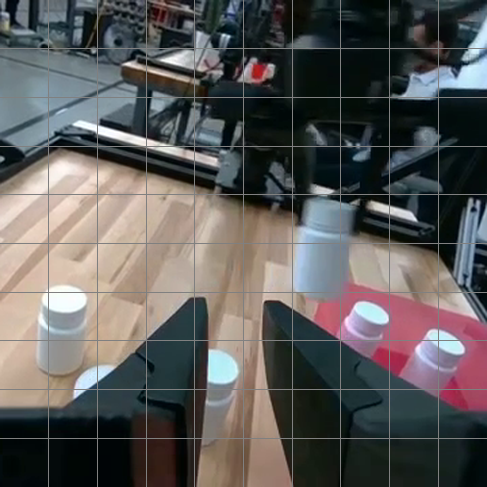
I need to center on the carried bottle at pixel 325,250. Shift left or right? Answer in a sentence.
To center on the carried bottle at pixel 325,250, the arm must translate right.
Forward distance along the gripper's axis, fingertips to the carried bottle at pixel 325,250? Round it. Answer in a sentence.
The fingertips would draw level with the carried bottle at pixel 325,250 after a forward move of 20cm.
